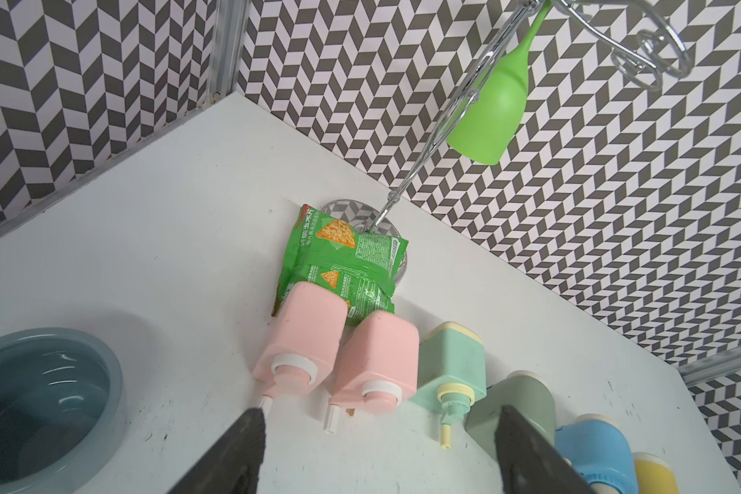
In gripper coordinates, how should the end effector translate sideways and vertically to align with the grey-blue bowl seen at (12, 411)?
21.2 cm left; 8.0 cm down
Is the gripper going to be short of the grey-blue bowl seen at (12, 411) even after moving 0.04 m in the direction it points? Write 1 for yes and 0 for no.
1
